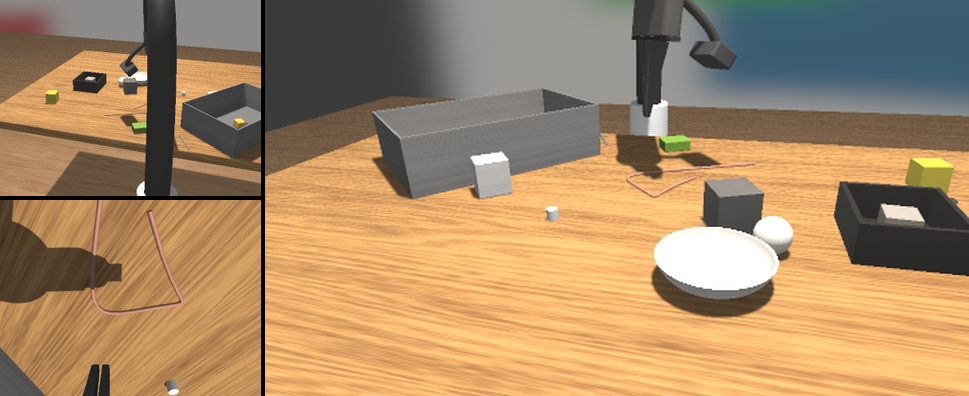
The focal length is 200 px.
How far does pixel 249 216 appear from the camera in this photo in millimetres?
161

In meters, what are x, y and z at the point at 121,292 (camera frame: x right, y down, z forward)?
(-0.009, -0.005, 0.188)

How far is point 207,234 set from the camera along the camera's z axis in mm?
165

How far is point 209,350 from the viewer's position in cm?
24.9

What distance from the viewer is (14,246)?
153mm

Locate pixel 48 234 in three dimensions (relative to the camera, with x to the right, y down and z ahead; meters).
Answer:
(-0.064, -0.049, 0.151)

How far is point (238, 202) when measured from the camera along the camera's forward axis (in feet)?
0.505

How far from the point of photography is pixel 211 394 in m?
0.310

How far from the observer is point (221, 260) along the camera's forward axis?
0.590 feet

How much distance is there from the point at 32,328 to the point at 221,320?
0.204 meters

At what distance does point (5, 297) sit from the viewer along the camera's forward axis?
0.177 metres

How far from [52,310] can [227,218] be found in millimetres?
173

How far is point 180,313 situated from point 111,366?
11.1cm

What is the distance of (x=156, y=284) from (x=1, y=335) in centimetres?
17.1

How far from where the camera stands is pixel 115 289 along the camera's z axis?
0.185m

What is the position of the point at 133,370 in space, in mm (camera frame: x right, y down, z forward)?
(4, 94, 256)
